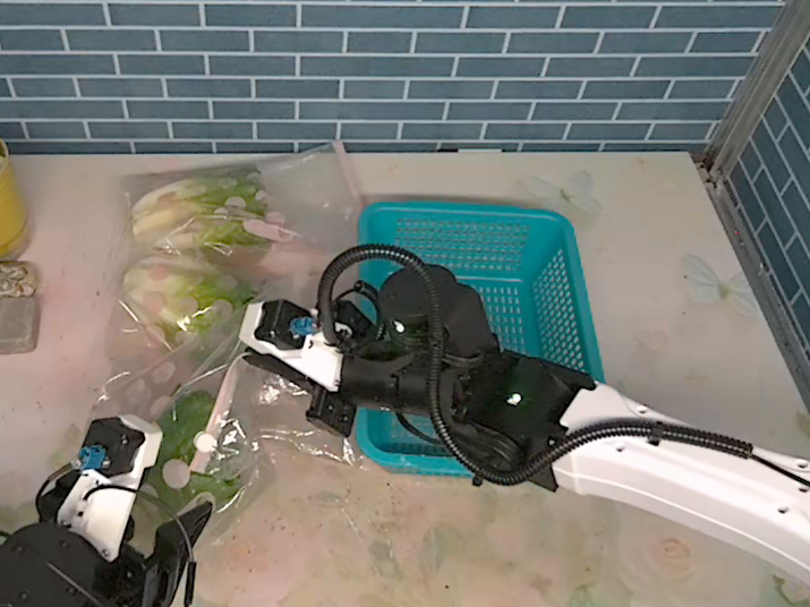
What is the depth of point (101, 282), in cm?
110.1
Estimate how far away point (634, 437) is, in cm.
52.7
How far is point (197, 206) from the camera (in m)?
1.069
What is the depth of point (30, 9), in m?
1.077
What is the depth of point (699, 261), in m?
1.125
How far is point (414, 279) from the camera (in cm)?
60.7
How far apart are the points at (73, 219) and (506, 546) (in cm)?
69.5
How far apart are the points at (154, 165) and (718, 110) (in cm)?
82.7
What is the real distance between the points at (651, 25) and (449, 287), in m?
0.701
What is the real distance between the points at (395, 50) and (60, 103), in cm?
47.9
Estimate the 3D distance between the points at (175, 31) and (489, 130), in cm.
48.4
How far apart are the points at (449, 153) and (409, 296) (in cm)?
71.2
